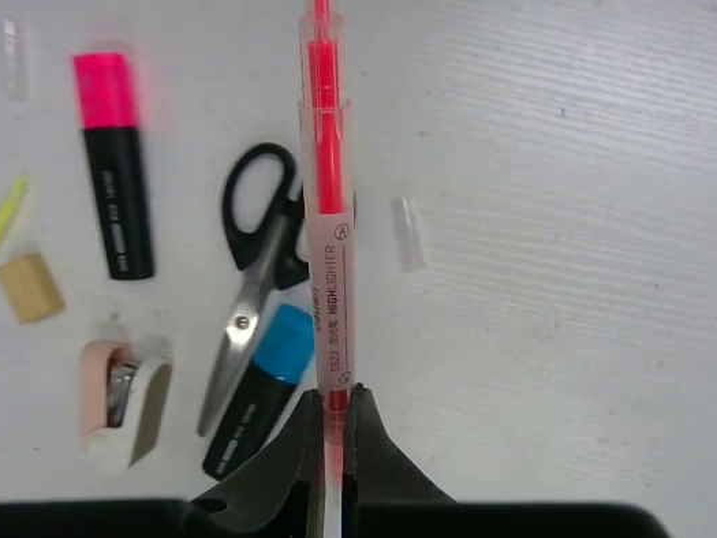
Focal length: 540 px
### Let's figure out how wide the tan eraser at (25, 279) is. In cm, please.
2.5 cm

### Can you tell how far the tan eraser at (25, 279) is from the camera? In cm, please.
27.8 cm

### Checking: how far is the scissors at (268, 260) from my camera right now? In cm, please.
26.1 cm

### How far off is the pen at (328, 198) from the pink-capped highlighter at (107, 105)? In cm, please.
19.0 cm

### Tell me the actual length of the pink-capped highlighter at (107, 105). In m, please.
0.104 m

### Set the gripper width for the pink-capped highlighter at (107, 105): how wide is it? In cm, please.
2.5 cm

